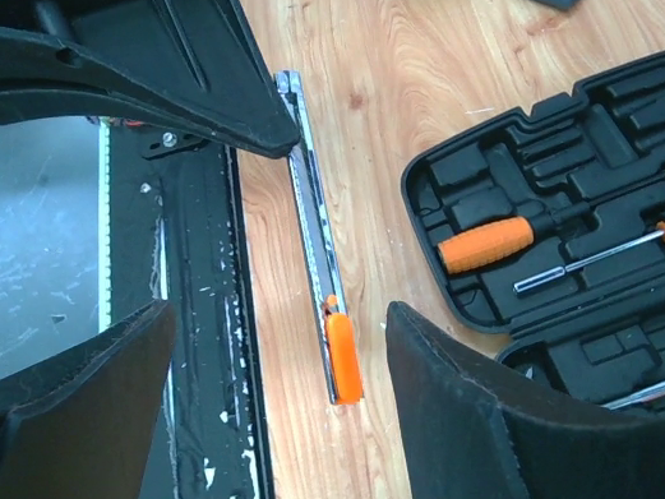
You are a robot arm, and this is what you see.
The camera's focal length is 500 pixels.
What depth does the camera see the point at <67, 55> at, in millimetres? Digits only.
160
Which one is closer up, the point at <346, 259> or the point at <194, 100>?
point at <194, 100>
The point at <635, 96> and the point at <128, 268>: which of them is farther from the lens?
point at <128, 268>
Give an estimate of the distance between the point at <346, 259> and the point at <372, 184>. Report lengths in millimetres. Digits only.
68
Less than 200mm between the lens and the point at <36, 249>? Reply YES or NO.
NO
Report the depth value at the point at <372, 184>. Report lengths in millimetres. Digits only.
414
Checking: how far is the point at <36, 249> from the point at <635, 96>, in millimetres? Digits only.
523
